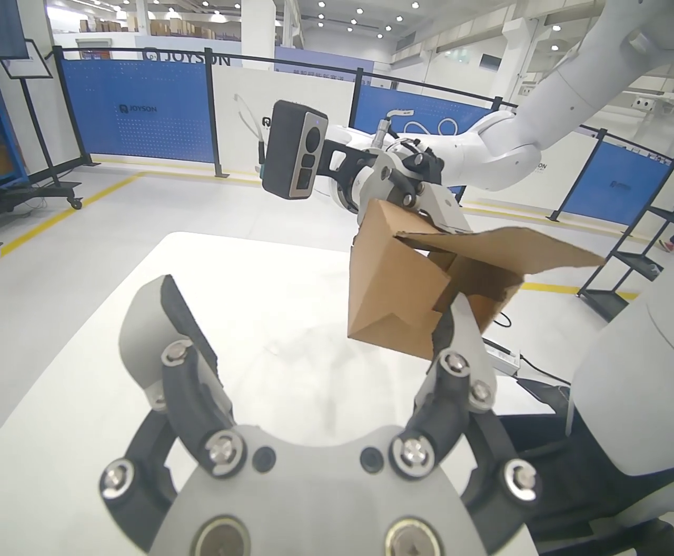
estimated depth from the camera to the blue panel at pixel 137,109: 248 cm
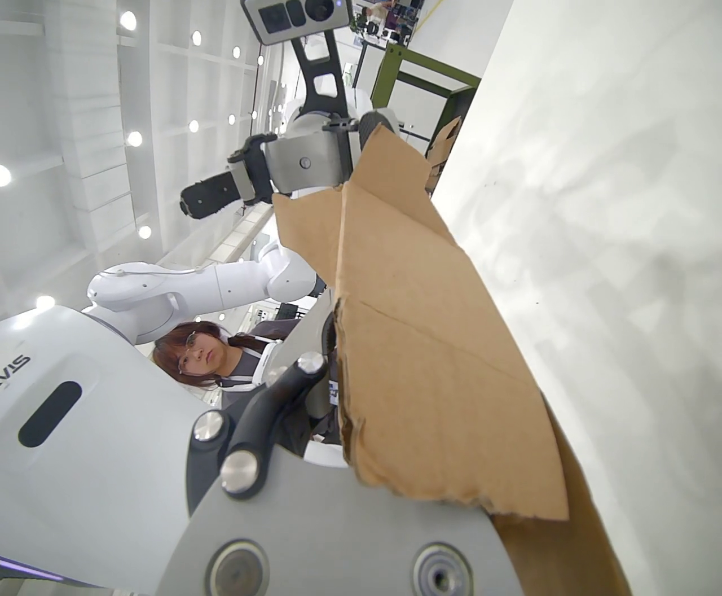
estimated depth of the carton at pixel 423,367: 7 cm
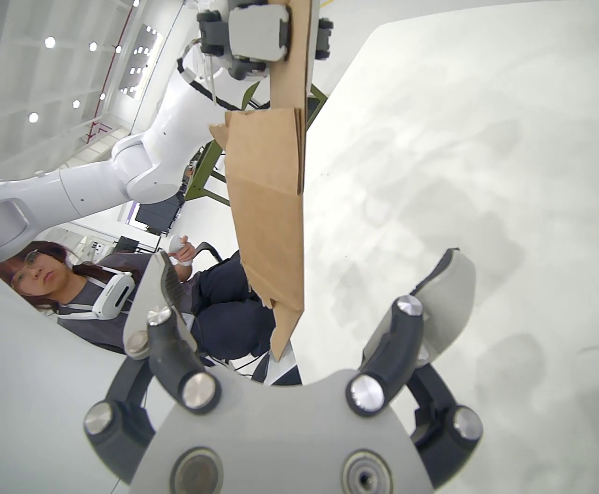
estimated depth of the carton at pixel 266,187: 13 cm
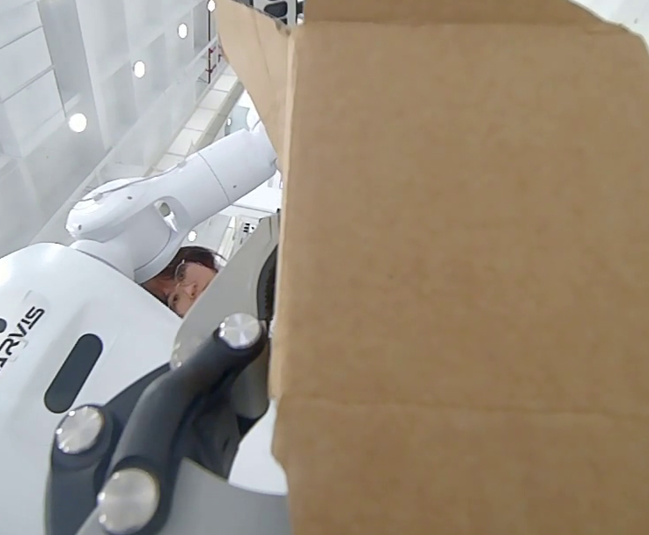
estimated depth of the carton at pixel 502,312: 7 cm
